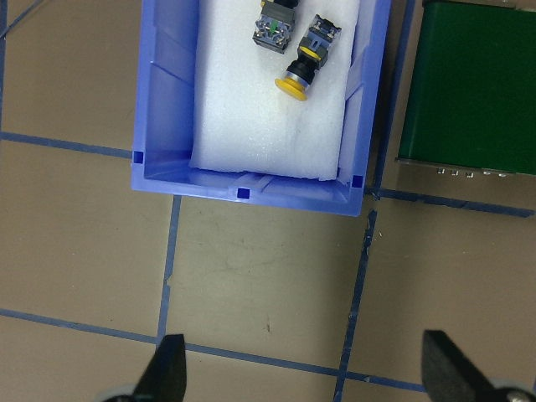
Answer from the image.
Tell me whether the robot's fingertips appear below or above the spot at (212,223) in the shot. Below.
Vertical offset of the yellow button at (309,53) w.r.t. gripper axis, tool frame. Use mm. 178 mm up.
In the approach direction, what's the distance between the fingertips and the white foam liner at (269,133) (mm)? About 283 mm.
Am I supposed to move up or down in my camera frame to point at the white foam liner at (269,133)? Up.
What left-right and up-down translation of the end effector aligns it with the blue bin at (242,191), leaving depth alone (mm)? 38 mm left, then 47 mm up.
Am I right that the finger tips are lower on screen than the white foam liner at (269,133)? Yes.
